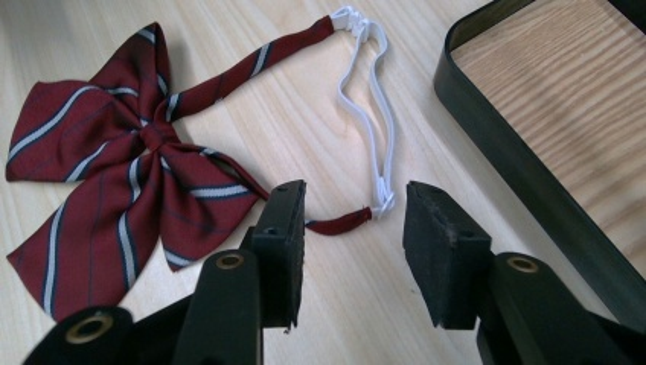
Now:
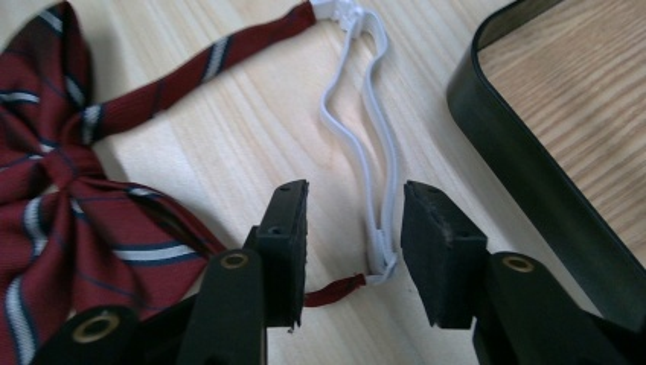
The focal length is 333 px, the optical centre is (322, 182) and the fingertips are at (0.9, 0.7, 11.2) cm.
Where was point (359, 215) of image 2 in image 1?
[367, 169]
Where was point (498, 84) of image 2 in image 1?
[471, 71]
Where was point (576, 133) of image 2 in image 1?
[531, 105]
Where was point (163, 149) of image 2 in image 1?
[222, 126]
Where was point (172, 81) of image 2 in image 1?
[229, 77]
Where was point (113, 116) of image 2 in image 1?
[186, 102]
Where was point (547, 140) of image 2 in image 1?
[509, 110]
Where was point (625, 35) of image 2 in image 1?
[568, 33]
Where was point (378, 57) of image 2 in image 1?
[380, 55]
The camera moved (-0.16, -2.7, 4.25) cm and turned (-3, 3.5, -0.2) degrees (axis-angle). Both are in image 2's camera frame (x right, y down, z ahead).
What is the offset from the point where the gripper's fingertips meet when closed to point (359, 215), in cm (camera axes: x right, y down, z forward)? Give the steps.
Match in image 1: (367, 169)
Lens distortion: small
Without the rotation = (367, 169) rotated by (3, -3.5, 0.2) degrees = (347, 152)
Parallax in y = 152 - 215 = -63 px
Pixels from centre = 152 - 182 = -30 px
Depth = (focal length × move down - pixels from centre × move ahead) / parallax = (333 × (-2.7) - (-30) × 4.25) / (-63) = (-899.1 - (-127.5)) / (-63) = -771.6 / (-63) = 12.2 cm
Right of the camera = (x - centre x) × depth / focal length = (359 - 322) × 12.2 / 333 = 1.4 cm
Down from the camera = (y - centre y) × depth / focal length = (215 - 182) × 12.2 / 333 = 1.2 cm
Offset = (right, down, depth) - fingertips = (1.4, 1.2, 12.2) - (0.9, 0.7, 11.2) = (0.5, 0.5, 1.0) cm
Would the fingertips close on that exact spot? maybe
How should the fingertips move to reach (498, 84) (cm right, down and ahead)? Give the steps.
Match in image 1: (471, 71)
Lens distortion: small
Without the rotation = (471, 71) rotated by (3, -3.5, 0.2) degrees = (450, 55)
Parallax in x = 450 - 498 = -48 px
Pixels from centre = 450 - 322 = 128 px
Depth = (focal length × move right - pixels from centre × move ahead) / parallax = (333 × (-0.16) - 128 × 4.25) / (-48) = (-53.28 - 544) / (-48) = -597.28 / (-48) = 12.4 cm
Right of the camera = (x - centre x) × depth / focal length = (498 - 322) × 12.4 / 333 = 6.6 cm
Down from the camera = (y - centre y) × depth / focal length = (84 - 182) × 12.4 / 333 = -3.6 cm
Offset = (right, down, depth) - fingertips = (6.6, -3.6, 12.4) - (0.9, 0.7, 11.2) = (5.7, -4.3, 1.2) cm
Would the fingertips close on that exact spot? no
